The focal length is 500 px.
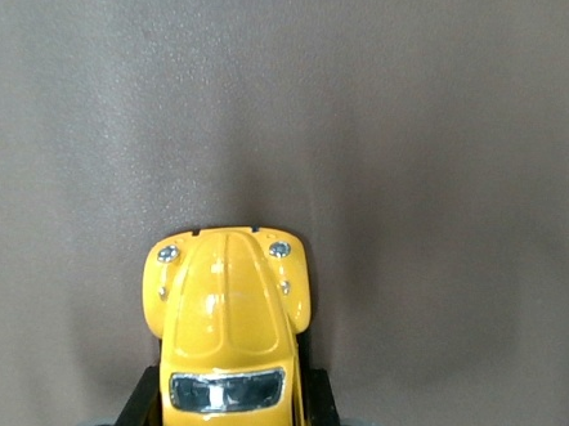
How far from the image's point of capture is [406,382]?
160mm

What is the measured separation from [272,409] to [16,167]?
10.1 cm

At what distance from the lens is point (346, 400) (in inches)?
6.30

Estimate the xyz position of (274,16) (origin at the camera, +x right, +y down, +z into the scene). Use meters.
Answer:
(-0.003, -0.056, 0.141)

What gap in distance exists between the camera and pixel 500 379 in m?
0.161

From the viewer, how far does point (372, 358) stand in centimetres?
15.8

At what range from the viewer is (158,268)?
0.440 feet

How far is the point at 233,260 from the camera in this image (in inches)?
5.14

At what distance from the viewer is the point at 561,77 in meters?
0.148

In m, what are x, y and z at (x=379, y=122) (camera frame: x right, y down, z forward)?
(0.028, -0.026, 0.147)

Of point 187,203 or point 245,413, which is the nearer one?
point 245,413

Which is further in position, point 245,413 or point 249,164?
point 249,164

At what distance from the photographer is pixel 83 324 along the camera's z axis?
152mm

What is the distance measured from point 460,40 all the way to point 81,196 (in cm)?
12.0

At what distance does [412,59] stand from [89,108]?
0.312 ft

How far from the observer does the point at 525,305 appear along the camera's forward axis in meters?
0.158

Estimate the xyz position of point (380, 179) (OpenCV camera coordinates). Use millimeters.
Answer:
(29, -10, 150)

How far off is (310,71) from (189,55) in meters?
0.035

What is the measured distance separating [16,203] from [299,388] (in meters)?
0.098

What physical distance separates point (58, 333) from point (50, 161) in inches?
2.11

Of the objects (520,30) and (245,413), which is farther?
(520,30)
